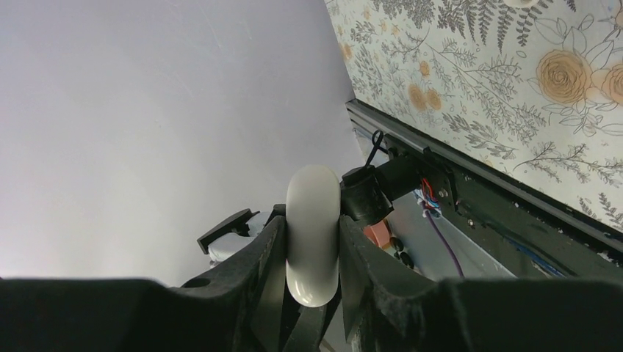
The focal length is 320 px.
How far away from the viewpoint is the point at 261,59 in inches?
27.03

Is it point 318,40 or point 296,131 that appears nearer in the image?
point 318,40

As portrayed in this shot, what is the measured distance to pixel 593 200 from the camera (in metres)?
0.243

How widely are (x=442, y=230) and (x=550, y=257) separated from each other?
0.792 ft

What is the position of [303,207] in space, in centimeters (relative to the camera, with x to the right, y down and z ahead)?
(-0.5, 1.2, 13.4)

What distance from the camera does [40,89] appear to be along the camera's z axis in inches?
23.63

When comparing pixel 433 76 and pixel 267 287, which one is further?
pixel 433 76

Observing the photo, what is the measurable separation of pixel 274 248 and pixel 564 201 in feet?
0.934

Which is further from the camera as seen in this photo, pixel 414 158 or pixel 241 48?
pixel 241 48

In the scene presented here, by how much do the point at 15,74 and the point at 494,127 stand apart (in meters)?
0.790

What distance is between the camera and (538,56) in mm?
229

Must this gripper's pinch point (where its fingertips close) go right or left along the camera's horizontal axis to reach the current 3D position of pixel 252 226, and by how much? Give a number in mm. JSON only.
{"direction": "left", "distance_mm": 113}

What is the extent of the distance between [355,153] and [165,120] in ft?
1.528

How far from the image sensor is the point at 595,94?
20.4cm

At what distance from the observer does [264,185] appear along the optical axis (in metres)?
0.819

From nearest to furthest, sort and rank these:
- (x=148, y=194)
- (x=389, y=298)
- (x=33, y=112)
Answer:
(x=389, y=298) < (x=33, y=112) < (x=148, y=194)

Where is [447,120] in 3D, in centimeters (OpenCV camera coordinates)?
(16.1, -7.2, 38.5)

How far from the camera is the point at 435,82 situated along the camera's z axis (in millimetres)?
369

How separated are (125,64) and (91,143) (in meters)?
0.187

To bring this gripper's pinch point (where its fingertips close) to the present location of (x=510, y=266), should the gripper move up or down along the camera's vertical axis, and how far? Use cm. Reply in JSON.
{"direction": "down", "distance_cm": 9.1}

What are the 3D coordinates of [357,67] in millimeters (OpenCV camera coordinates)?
(80, -210, 591)

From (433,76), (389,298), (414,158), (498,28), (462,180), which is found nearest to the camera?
(389,298)

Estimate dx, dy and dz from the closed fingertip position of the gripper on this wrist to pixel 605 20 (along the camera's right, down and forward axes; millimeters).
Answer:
(167, -109, 31)

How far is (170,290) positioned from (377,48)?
0.497 meters

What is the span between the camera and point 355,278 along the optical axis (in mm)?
76

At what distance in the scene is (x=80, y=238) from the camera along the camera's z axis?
0.746 metres

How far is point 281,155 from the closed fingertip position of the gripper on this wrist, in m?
0.656
